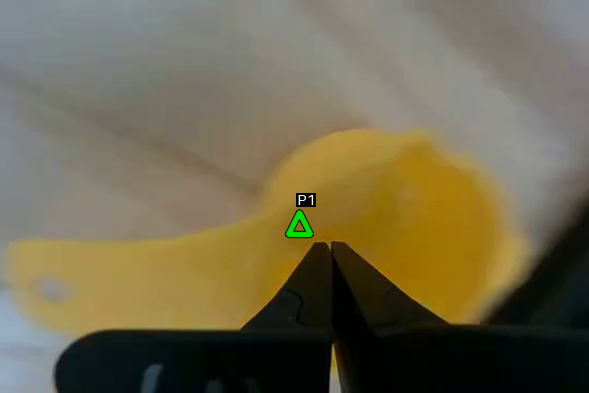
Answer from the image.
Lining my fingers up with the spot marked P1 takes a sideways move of 0.3 in to the left.
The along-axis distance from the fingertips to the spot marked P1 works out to 1.6 in.
